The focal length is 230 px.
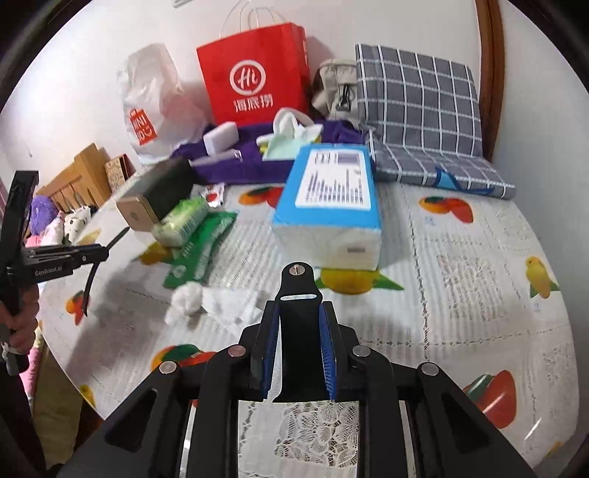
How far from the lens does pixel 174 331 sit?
0.180 metres

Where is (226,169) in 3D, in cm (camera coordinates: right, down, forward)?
(-11.2, -12.6, 32.5)

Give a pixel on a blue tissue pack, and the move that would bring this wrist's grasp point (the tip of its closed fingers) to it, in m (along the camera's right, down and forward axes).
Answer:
[331, 206], offset (0.026, -0.072, 0.054)

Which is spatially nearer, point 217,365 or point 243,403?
point 217,365

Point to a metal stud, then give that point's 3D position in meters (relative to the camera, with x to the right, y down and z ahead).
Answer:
(297, 270), at (-0.001, 0.012, 0.134)

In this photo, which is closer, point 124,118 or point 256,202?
point 256,202

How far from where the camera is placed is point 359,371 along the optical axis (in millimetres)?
69

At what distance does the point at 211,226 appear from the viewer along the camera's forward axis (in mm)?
267

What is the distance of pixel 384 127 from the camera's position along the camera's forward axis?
1.148 ft

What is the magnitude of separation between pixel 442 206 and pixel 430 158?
0.119m

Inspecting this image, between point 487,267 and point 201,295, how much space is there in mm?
291

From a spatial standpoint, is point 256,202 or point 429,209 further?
point 256,202

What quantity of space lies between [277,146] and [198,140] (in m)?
0.290

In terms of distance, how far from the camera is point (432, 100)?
0.306 metres

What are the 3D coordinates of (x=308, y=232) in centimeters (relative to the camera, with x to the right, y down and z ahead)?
(0.7, -1.4, 18.1)

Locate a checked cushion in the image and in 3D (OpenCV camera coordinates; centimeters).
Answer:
(423,110), at (23.4, -26.2, 31.9)

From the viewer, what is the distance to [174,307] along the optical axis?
0.613 ft

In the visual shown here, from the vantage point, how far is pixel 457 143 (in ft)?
1.079

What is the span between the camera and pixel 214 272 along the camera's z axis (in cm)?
22.2

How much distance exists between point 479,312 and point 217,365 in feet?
0.692
